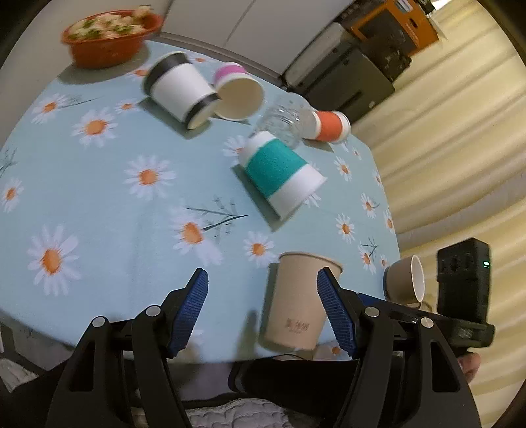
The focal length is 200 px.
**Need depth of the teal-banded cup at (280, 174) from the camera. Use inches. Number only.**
8.3

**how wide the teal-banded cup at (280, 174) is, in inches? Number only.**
2.4

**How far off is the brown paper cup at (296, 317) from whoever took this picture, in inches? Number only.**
6.3

